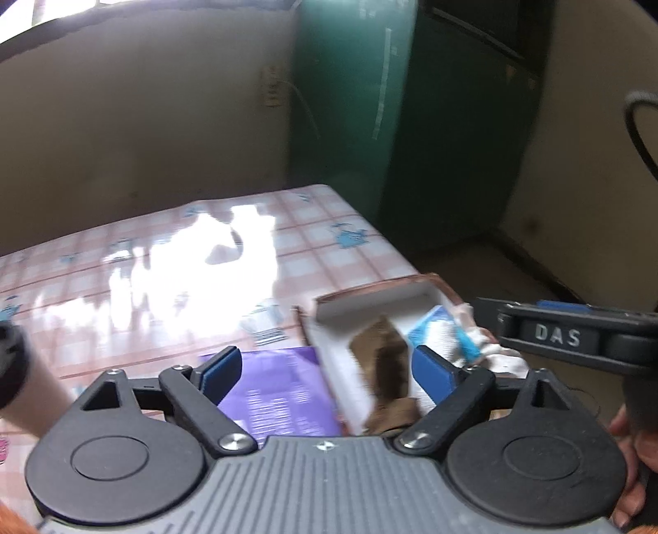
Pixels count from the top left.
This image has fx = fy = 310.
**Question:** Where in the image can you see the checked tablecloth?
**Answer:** [164, 263]

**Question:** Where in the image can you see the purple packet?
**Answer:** [279, 390]

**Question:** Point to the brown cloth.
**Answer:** [384, 369]

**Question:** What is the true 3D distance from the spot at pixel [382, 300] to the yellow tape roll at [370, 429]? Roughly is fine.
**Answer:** Not visible

